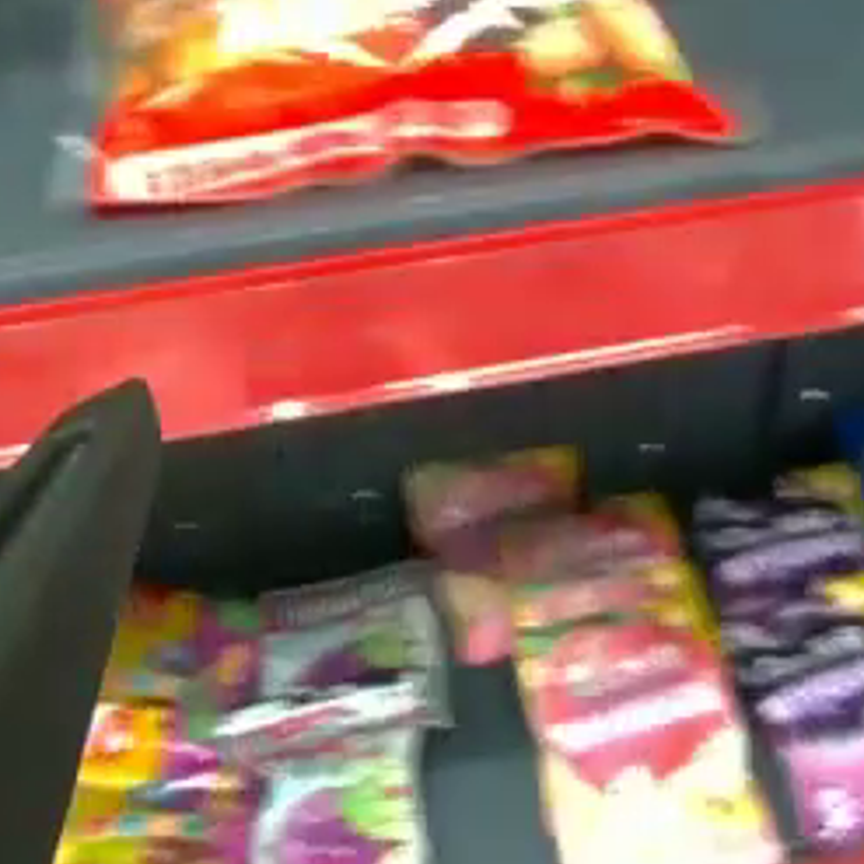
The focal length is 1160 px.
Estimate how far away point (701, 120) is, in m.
0.318
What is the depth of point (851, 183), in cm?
31.1
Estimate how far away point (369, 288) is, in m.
0.291
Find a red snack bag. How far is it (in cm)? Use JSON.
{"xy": [386, 22], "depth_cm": 30.2}
